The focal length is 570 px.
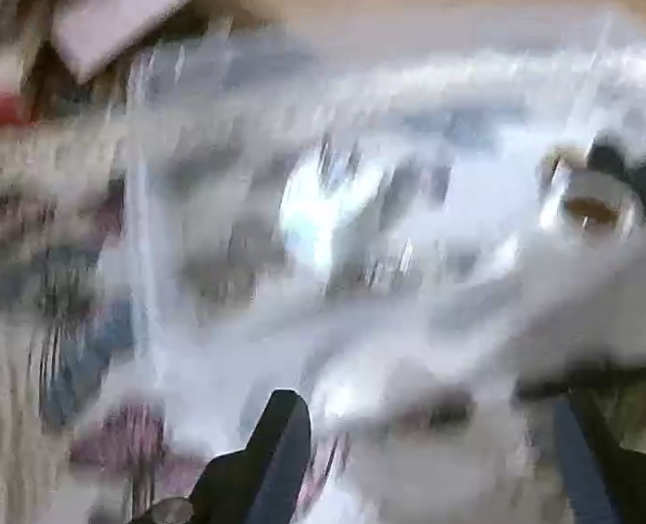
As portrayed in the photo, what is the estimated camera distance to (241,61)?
0.245 metres

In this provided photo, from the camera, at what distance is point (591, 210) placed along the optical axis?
0.208 m

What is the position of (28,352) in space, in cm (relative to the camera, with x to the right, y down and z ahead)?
(-12.3, 3.6, 21.2)

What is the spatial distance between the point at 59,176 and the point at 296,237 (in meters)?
0.128

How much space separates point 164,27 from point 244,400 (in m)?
0.199

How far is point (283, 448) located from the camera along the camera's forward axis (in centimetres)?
10.1

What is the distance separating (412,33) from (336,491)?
234 mm

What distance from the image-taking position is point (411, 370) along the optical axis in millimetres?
202

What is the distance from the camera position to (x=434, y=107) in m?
0.323

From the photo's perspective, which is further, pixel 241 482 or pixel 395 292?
pixel 395 292

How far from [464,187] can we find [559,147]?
7.4 centimetres

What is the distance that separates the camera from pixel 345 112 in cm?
31.9

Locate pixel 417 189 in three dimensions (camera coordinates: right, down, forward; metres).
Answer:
(0.046, -0.036, 0.277)

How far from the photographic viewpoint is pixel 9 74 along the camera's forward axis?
22.9 cm

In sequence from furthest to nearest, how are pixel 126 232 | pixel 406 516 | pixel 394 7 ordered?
pixel 394 7
pixel 126 232
pixel 406 516

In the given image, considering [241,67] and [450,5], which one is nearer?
[241,67]

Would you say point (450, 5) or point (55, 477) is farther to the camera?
point (450, 5)

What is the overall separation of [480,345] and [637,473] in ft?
0.405

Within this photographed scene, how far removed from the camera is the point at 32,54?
9.51 inches

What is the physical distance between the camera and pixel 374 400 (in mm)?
196

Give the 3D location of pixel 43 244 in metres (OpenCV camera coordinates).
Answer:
(-0.132, -0.008, 0.245)

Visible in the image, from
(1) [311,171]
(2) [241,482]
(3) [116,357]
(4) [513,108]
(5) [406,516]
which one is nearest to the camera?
(2) [241,482]

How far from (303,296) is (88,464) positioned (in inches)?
4.23
